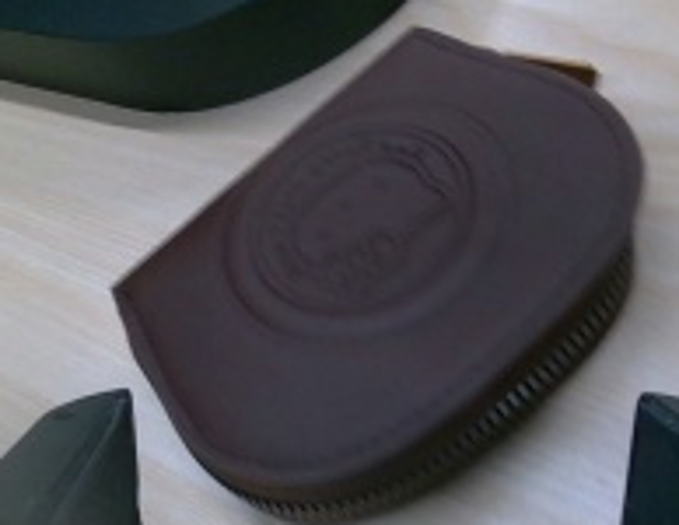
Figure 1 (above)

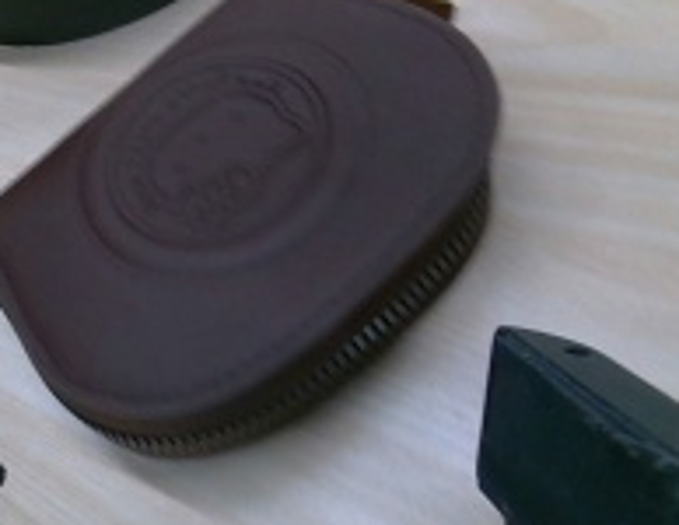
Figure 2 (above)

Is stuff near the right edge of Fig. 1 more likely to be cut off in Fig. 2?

No.

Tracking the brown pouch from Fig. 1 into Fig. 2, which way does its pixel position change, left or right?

Left.

